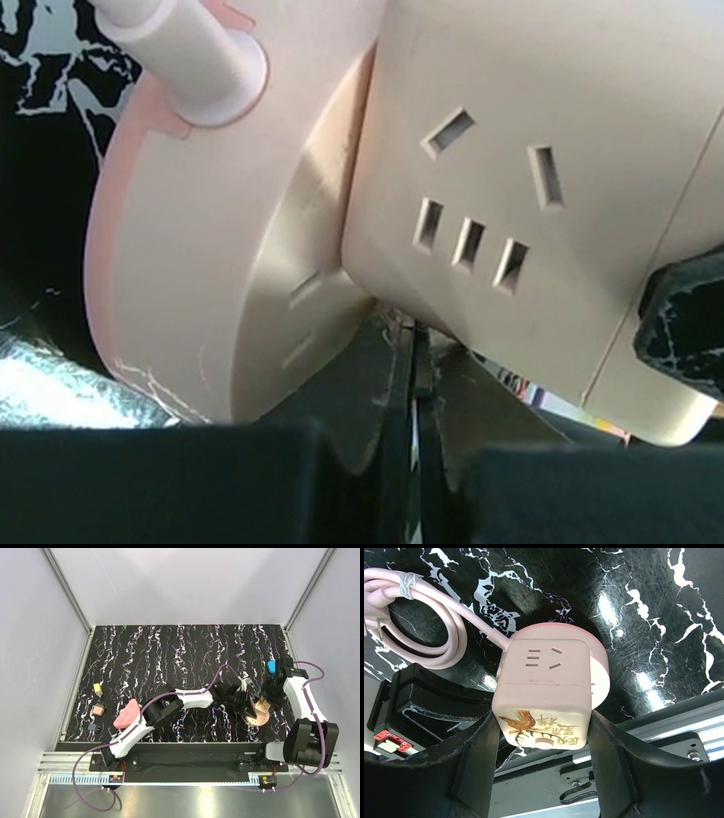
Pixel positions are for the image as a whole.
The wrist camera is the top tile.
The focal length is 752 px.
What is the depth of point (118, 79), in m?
0.120
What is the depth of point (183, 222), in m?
0.101
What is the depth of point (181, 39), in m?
0.086
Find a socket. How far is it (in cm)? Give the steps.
Position in the image: (210, 258)
Edges: (112, 144), (350, 175)
Span in the image = √((350 - 112)² + (175 - 144)²) = 240 px
True span ≈ 3.3 cm
Distance = focal length × true span / span in the image = 752 × 3.3 / 240 = 10.3 cm
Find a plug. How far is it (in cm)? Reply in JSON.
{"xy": [574, 162], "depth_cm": 8.8}
